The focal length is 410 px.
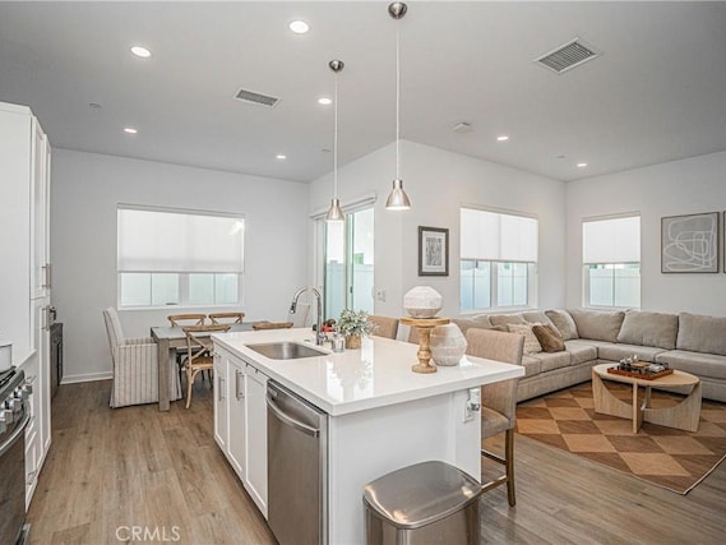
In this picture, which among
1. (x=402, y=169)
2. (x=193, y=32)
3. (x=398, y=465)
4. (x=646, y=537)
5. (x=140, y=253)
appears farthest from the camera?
(x=140, y=253)

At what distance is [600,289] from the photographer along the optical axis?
632 cm

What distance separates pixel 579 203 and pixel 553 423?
4.02 m

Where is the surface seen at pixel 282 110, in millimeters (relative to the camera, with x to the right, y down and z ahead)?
(-746, -1504, 3820)

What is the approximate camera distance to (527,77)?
315cm

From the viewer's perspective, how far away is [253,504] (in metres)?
2.42

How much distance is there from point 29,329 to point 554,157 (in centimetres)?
559

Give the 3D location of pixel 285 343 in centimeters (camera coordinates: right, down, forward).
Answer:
(-55, 51, 292)

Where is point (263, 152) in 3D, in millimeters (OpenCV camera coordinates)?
(-1240, -1495, 5131)

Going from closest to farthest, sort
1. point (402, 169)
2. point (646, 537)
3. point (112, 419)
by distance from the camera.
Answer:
1. point (646, 537)
2. point (112, 419)
3. point (402, 169)

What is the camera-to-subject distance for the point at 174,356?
436 cm

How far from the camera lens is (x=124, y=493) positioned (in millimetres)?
2542

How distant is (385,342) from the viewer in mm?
2949

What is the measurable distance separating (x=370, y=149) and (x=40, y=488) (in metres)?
4.28

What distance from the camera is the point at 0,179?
2.37m

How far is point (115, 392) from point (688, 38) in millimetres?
5502

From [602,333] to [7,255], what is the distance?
251 inches

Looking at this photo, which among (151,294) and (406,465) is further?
(151,294)

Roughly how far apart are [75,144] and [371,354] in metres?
4.60

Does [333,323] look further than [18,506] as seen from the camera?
Yes

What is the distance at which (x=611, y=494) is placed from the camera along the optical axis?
2538mm

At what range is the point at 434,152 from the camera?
16.1ft
